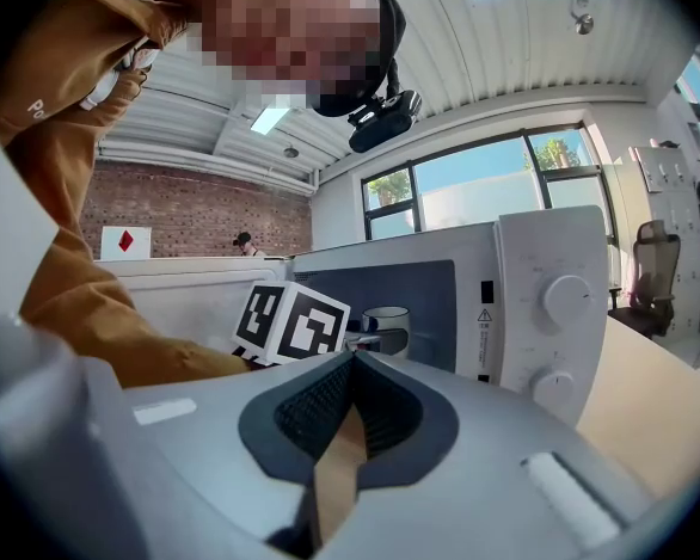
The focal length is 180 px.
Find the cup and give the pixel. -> 386,320
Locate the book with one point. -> I'd need a view that shows the book, and this one doesn't.
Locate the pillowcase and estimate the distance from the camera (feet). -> I can't find the pillowcase in this picture.
